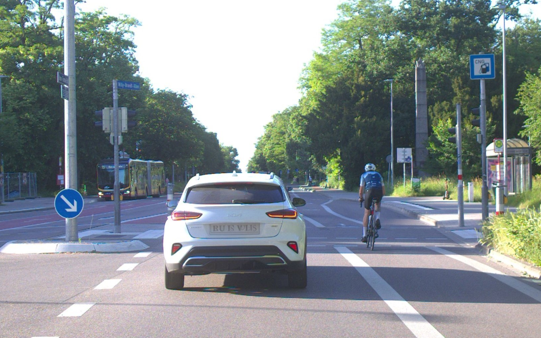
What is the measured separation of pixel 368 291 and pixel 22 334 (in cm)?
515

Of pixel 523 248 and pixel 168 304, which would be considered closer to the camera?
pixel 168 304

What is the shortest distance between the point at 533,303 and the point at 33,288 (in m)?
6.27

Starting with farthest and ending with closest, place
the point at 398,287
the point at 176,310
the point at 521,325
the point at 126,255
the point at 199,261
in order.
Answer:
the point at 126,255
the point at 398,287
the point at 199,261
the point at 176,310
the point at 521,325

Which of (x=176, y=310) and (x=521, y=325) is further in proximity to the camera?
(x=176, y=310)

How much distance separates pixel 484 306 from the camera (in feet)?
41.6

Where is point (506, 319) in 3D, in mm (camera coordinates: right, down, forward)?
(2414, 1523, 11708)

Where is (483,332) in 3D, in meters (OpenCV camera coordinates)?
(1.99, 1.52, 10.70)

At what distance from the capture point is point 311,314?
1189 centimetres

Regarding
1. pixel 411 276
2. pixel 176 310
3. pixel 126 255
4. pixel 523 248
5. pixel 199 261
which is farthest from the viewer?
pixel 126 255

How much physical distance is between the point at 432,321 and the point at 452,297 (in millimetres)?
2136

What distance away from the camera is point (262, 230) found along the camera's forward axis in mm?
13461

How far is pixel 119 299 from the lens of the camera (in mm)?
13350

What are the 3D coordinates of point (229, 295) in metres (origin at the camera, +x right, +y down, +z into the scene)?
(-0.50, 1.52, 13.81)

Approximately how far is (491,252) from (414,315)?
9.52m

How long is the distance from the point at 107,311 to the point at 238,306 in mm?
1463

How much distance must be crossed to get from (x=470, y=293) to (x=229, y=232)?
3017 millimetres

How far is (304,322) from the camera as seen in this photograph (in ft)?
37.2

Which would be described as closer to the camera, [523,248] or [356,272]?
[356,272]

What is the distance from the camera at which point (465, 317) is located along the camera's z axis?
11819 millimetres

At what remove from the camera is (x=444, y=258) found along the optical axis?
19.1 metres

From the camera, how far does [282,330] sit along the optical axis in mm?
10615

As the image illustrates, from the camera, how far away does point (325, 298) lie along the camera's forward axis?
1342 centimetres
